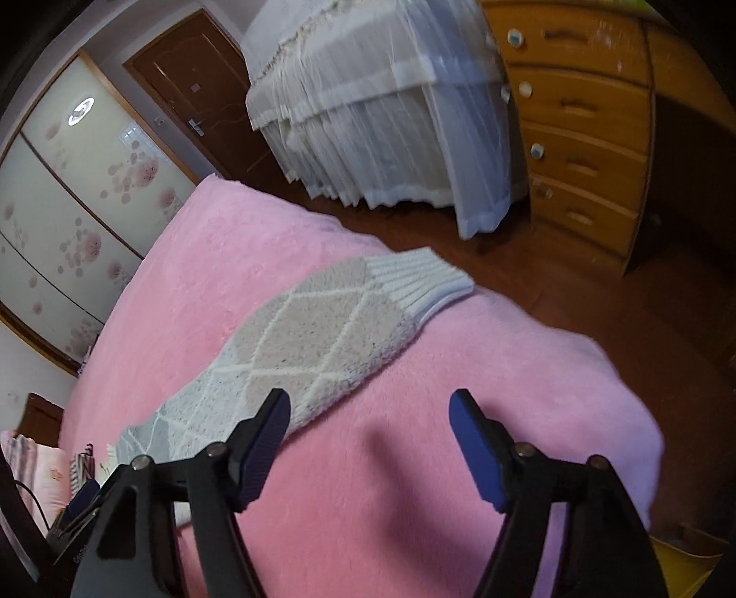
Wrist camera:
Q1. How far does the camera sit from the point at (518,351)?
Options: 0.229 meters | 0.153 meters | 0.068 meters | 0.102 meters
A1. 0.153 meters

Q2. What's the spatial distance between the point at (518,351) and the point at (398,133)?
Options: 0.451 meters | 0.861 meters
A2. 0.861 meters

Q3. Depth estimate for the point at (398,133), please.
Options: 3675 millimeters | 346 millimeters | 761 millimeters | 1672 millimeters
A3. 761 millimeters

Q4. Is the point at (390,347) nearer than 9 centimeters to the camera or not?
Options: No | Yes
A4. No

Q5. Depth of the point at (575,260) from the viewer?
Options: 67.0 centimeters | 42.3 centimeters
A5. 67.0 centimeters

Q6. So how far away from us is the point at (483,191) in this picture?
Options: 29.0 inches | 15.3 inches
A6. 29.0 inches

